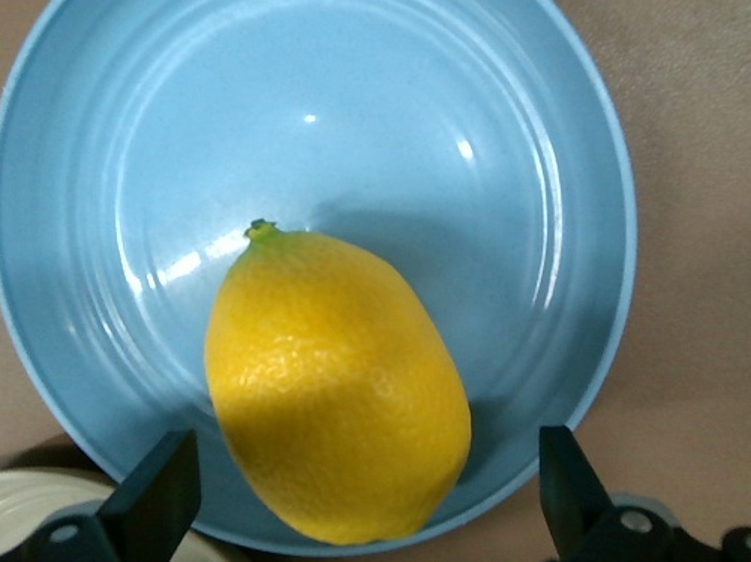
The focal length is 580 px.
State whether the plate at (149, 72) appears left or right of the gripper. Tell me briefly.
Should be left.
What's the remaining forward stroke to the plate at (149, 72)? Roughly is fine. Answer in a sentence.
I'd say 37 millimeters.
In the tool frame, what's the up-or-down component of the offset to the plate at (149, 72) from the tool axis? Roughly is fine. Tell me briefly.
Estimate: 105 millimeters up.
